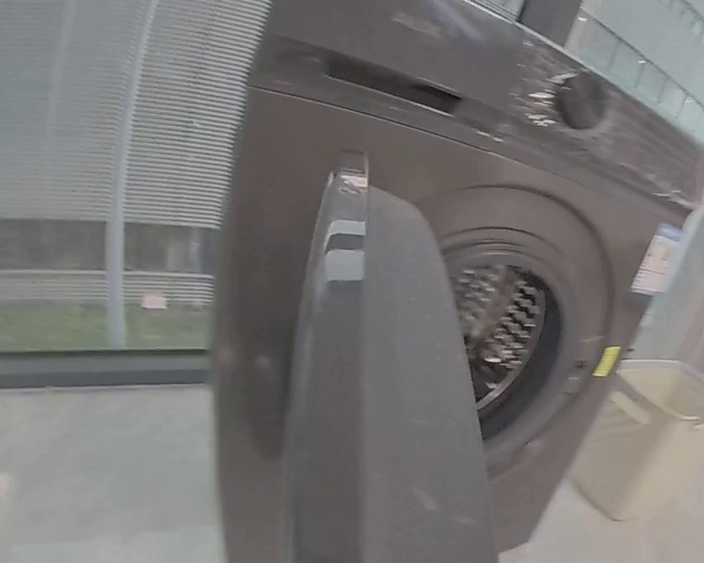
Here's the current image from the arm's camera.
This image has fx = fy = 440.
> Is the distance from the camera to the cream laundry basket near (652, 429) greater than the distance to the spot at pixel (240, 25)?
No.
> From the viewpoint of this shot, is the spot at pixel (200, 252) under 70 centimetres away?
No.
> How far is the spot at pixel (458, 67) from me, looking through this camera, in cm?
35.2 centimetres from the camera.
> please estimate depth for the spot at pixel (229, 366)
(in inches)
The spot at pixel (229, 366) sits about 16.6 inches away.
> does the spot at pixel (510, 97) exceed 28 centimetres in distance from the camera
Yes.
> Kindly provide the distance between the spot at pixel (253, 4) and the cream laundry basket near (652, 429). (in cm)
Just about 128.4 centimetres.
